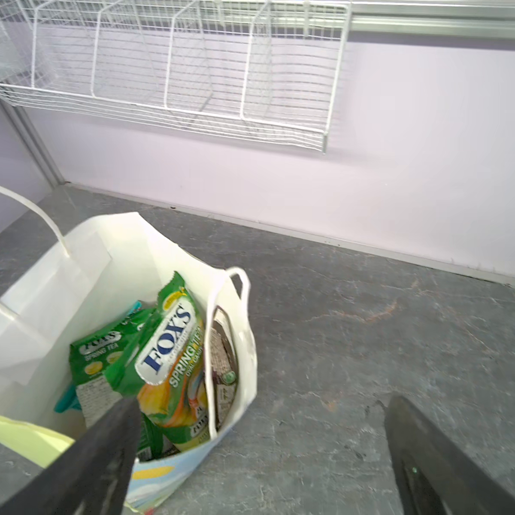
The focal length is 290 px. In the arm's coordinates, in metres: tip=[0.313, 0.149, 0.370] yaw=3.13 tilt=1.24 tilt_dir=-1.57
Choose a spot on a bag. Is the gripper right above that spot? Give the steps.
Bag: pixel (107, 267)
Spot straight below the gripper: (268, 513)
Gap right in the picture: about -0.168 m
Gap up in the picture: about 0.177 m
Picture right, in the arm's axes = (cos(yaw), sin(yaw)) = (cos(3.13), sin(3.13)) = (-1.000, 0.012)
Picture up, in the arm's axes = (-sin(yaw), cos(yaw)) = (-0.012, -1.000)
Move = gap right * picture right + gap up * picture up = -0.168 * (-1.000, 0.012) + 0.177 * (-0.012, -1.000) = (0.166, -0.179) m
New position = tip + move = (0.313, 0.149) + (0.166, -0.179) = (0.479, -0.030) m
Distance to move = sqrt(0.166^2 + (-0.179)^2) = 0.244 m
Lined up (within 0.02 m)? 0.244 >= 0.02, so no
